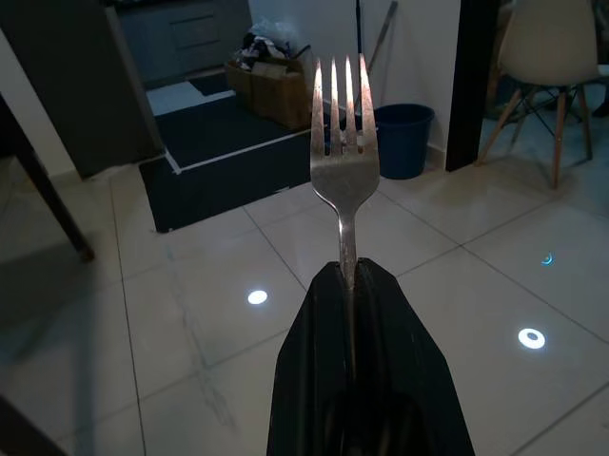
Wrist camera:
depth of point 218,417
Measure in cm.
95.3 cm from the camera.
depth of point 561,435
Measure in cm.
84.0 cm from the camera.
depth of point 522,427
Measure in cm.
85.7 cm from the camera.
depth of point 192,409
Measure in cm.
98.1 cm from the camera.
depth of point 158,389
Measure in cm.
104.4 cm from the camera.
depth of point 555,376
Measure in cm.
93.3 cm from the camera.
